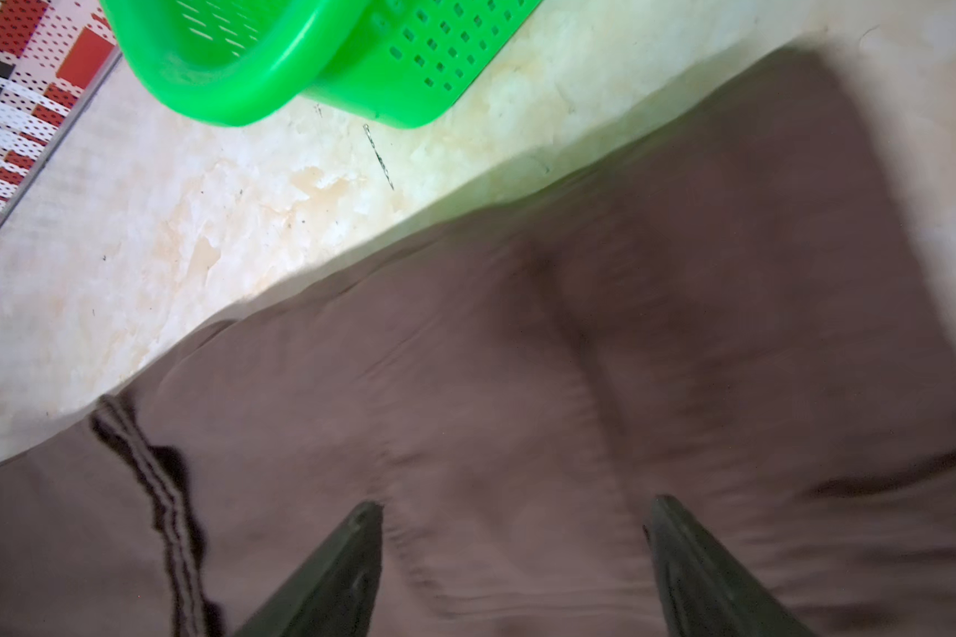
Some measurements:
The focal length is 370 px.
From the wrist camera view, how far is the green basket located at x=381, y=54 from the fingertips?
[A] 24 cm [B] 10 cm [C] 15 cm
C
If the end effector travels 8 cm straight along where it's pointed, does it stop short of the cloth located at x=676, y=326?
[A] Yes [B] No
B
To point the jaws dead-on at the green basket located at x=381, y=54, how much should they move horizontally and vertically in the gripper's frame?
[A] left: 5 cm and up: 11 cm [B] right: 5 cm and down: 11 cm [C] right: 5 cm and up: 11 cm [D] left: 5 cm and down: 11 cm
A
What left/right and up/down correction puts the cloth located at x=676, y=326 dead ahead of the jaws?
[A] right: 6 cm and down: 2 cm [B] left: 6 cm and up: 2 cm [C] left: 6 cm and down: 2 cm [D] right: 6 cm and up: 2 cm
D
